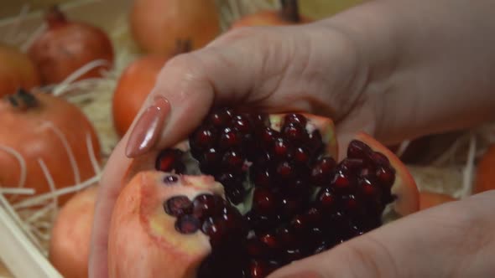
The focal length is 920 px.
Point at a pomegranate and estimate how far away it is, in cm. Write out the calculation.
Pixel: (138, 85)
Edge pixels: (113, 122), (178, 40)
Apparent size = √((178 − 113)² + (122 − 40)²) = 105 px
Physical size ≈ 5.8 cm
Distance from the camera = focal length × physical size / apparent size = 920 × 5.8 / 105 = 50.8 cm
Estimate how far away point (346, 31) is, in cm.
42.0
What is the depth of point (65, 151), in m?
0.47
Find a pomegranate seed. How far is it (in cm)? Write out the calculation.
Pixel: (207, 206)
Edge pixels: (193, 208), (225, 203)
Apparent size = √((225 − 193)² + (208 − 203)²) = 32 px
Physical size ≈ 1.1 cm
Distance from the camera = focal length × physical size / apparent size = 920 × 1.1 / 32 = 31.6 cm
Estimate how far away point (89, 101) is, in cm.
59.2
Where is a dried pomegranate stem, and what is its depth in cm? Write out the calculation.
Pixel: (23, 100)
Edge pixels: (7, 97), (38, 103)
Apparent size = √((38 − 7)² + (103 − 97)²) = 32 px
Physical size ≈ 1.6 cm
Distance from the camera = focal length × physical size / apparent size = 920 × 1.6 / 32 = 46.0 cm
